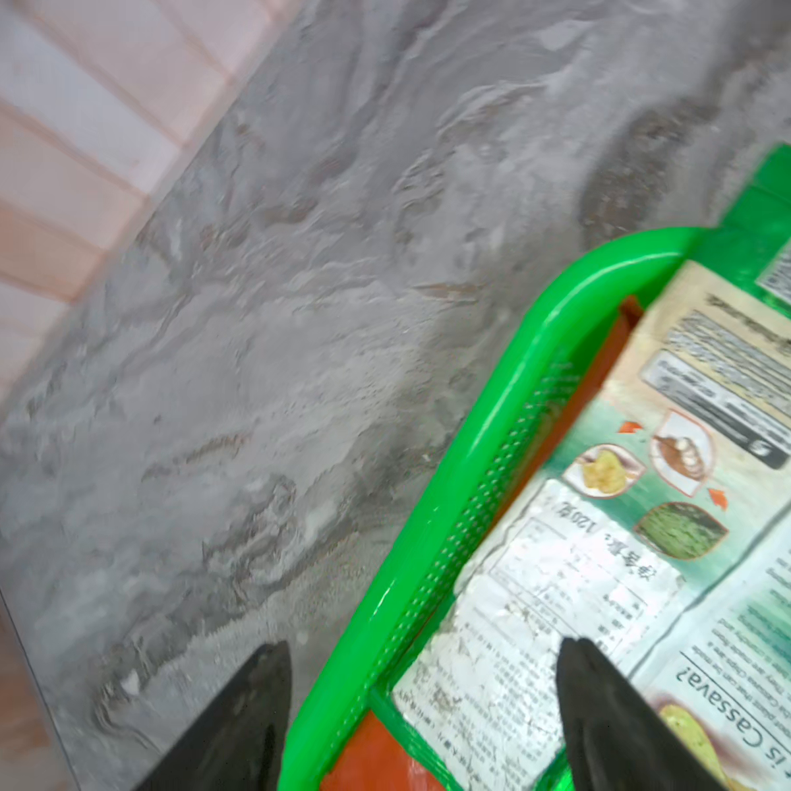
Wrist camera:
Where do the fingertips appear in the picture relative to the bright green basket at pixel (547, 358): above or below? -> below
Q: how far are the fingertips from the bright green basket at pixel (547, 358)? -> 13.3 cm
